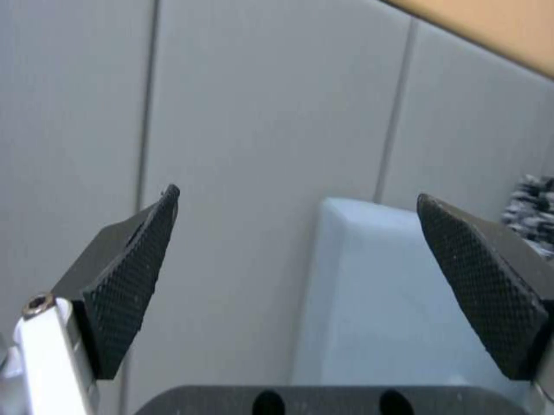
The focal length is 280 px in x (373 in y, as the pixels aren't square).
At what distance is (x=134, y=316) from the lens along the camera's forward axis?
0.092 meters

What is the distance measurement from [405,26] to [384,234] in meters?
0.322

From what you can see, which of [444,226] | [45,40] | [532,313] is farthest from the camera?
[45,40]

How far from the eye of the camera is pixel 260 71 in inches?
20.29

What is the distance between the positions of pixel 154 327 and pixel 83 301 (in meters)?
0.543

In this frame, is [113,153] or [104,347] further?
[113,153]

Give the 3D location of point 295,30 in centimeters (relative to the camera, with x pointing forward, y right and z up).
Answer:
(51.5, 3.3, 24.7)

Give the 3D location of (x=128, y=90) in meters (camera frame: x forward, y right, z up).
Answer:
(0.475, -0.254, 0.152)

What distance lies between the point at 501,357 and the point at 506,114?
0.772m

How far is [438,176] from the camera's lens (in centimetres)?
64.1

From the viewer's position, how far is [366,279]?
1.640ft

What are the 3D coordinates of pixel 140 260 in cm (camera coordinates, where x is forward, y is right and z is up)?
(9.4, -4.6, -1.3)

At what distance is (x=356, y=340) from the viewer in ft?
1.684

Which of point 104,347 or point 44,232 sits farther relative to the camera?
point 44,232

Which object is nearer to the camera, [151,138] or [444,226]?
[444,226]

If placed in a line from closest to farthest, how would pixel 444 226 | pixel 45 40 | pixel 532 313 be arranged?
pixel 532 313
pixel 444 226
pixel 45 40

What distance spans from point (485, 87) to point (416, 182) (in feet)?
0.747

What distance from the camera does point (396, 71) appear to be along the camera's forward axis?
1.877ft

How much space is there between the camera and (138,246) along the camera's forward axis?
9.2 cm

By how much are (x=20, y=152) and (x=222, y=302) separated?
1.290 ft

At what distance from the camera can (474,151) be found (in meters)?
0.654

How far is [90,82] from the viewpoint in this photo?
18.11 inches

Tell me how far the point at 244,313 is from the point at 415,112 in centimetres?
48.7
